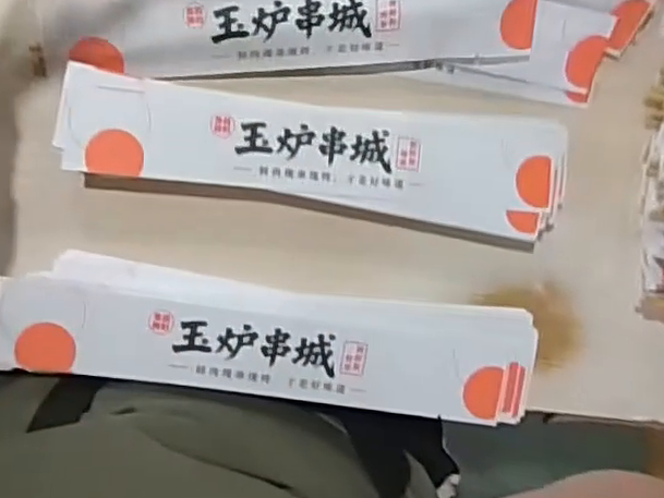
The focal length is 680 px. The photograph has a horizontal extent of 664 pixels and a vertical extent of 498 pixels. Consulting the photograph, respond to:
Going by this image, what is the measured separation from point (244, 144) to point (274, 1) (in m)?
0.079

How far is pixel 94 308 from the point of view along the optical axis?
345mm

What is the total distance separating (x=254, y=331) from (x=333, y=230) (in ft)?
0.270

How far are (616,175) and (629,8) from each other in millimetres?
98

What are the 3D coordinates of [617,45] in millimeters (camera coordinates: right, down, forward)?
(170, -123, 438)

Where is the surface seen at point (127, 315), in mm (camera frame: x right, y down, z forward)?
(-108, 35, 349)

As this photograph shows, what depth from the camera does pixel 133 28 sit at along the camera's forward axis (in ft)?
1.196

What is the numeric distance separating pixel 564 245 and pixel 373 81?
0.157 meters

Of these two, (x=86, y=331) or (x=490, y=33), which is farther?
(x=490, y=33)

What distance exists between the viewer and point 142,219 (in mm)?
378

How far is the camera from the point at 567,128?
439mm

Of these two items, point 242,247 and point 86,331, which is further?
point 242,247

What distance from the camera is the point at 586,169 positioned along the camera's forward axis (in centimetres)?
44.2

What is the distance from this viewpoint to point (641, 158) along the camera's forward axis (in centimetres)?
45.5

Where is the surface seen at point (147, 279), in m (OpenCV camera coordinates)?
(-0.100, 0.017, 0.362)

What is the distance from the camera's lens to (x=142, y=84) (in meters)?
0.363

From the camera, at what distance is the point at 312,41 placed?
388 millimetres

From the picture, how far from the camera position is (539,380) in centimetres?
45.3

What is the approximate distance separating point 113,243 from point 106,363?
68mm

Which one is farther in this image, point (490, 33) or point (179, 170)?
point (490, 33)

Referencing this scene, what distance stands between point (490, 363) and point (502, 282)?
6.2 cm
